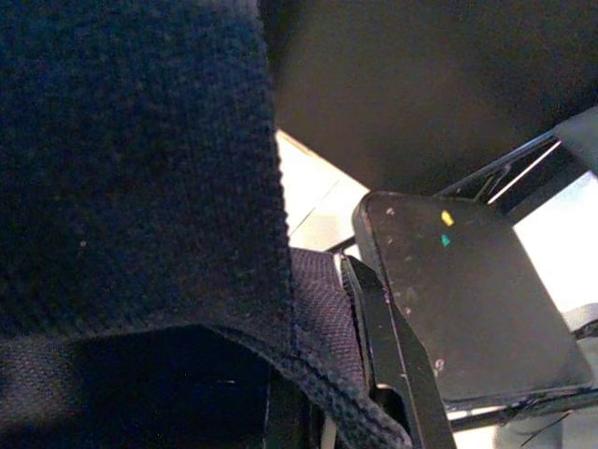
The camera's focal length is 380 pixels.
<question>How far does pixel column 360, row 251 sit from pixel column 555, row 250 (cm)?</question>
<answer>48.6 cm</answer>
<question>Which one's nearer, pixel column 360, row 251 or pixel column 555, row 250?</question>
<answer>pixel column 360, row 251</answer>
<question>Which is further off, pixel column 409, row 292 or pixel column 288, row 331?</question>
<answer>pixel column 409, row 292</answer>
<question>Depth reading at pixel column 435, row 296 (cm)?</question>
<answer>53.1 cm</answer>
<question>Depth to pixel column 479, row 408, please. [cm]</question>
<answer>47.7 cm</answer>
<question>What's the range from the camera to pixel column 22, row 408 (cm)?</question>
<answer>10.3 cm</answer>
